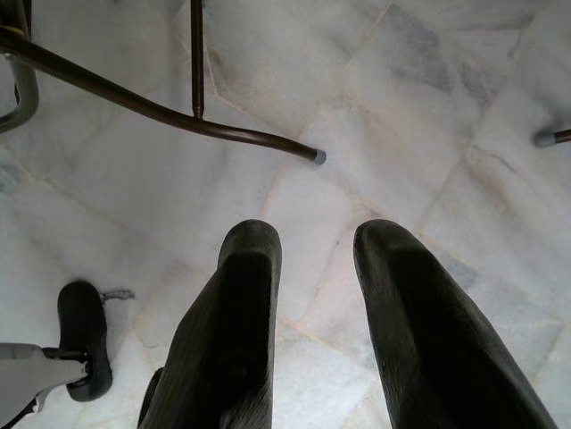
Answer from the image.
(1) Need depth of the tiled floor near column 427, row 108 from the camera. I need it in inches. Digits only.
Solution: 26.7
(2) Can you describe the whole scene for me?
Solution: The camera looks down at a pale, marbled tiled floor, with two dark gripper fingers reaching in from the bottom. Brown metal legs with grey end caps, seemingly from furniture, stand near the top and right. At the lower left there is a black rounded object next to a light grey part.
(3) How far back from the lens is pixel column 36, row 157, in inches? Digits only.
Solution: 25.4
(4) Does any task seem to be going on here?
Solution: No clear task; the gripper is empty
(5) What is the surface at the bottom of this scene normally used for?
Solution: It is a floor, which people normally walk on and stand furniture on.
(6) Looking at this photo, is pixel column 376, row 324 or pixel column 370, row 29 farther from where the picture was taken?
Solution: pixel column 370, row 29
